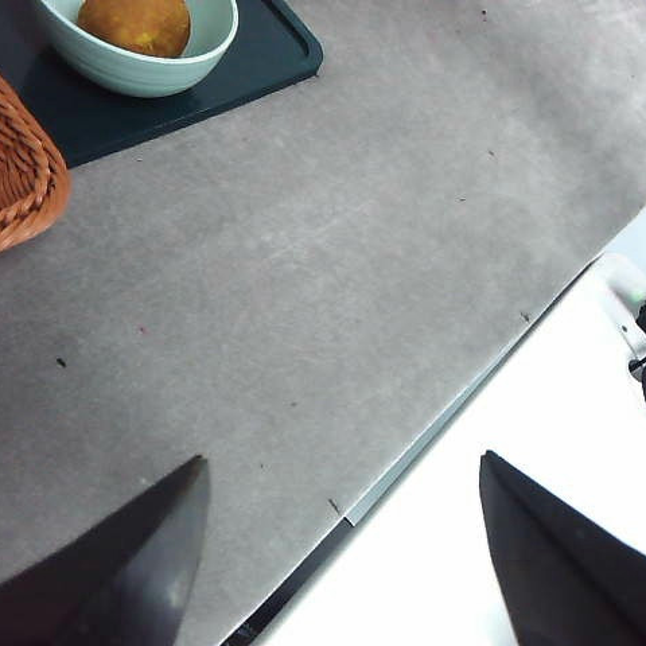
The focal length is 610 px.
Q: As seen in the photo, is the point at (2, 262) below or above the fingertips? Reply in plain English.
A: The point at (2, 262) appears above the fingertips in the photo.
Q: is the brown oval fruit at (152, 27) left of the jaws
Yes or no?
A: yes
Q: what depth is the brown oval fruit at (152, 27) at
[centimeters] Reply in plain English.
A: Depth: 36.5 centimeters.
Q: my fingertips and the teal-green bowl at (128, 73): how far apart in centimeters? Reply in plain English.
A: Around 30.5 centimeters, I'd say.
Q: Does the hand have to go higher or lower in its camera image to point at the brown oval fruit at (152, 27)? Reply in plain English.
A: Head up to aim at the brown oval fruit at (152, 27).
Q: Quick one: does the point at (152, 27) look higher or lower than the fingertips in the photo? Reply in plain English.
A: The point at (152, 27) is higher in the photo.
